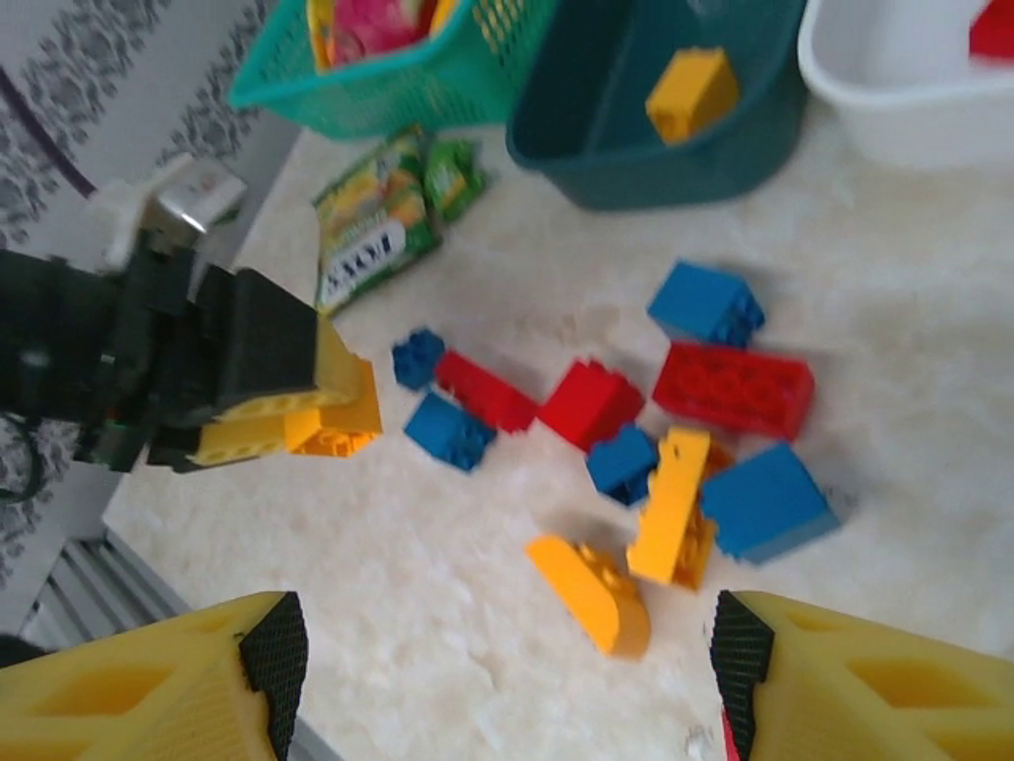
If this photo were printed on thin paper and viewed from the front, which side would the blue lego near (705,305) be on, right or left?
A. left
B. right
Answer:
B
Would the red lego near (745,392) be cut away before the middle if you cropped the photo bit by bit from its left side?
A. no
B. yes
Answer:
A
